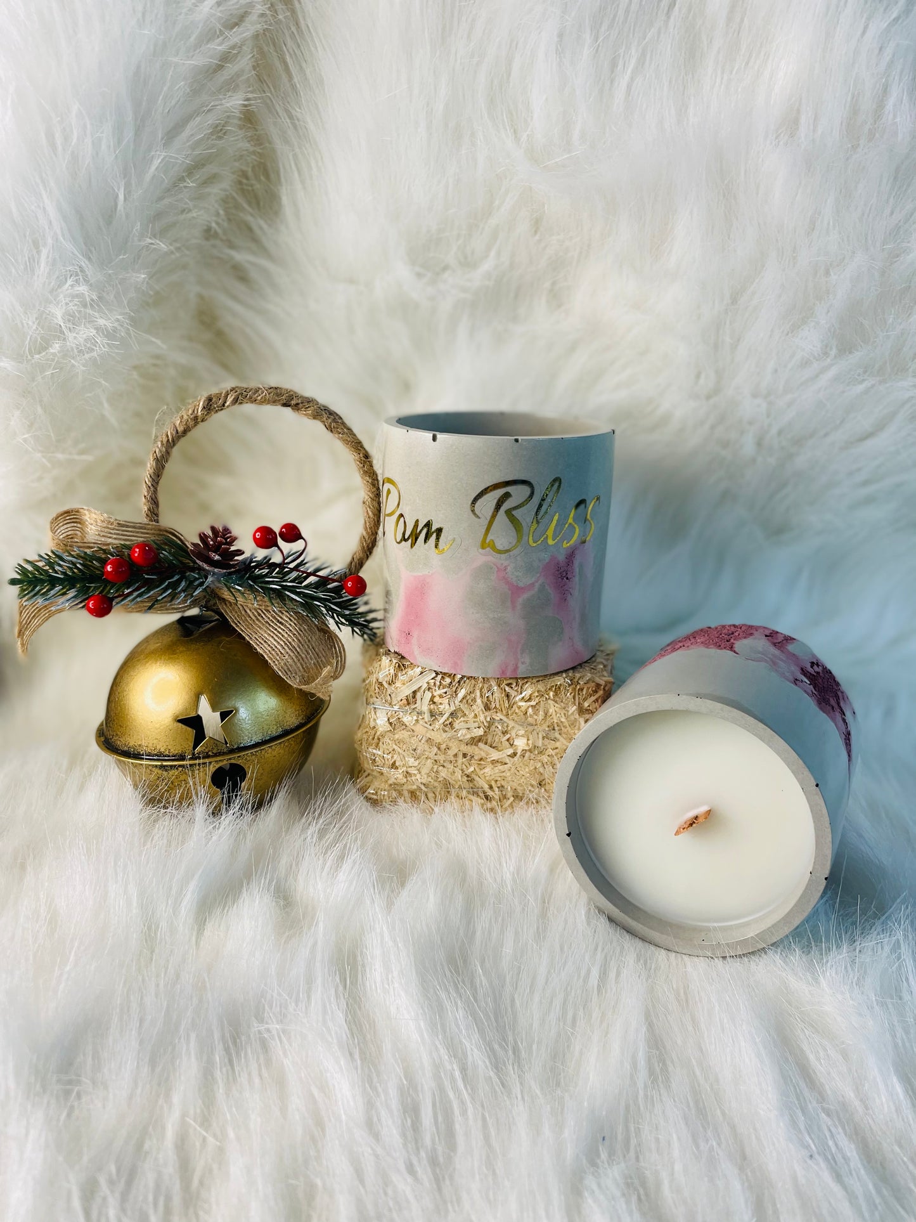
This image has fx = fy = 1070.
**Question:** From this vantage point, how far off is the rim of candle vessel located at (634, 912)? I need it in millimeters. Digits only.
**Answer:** 341

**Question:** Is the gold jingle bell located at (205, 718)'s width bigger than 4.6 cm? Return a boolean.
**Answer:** True

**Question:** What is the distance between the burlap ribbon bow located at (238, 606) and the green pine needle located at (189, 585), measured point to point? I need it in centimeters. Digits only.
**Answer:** 1.9

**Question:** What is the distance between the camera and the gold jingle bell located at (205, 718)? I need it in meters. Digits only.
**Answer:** 0.374

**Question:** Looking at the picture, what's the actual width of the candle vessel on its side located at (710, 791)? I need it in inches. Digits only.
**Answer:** 3.4

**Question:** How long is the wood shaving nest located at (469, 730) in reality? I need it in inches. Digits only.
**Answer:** 3.7

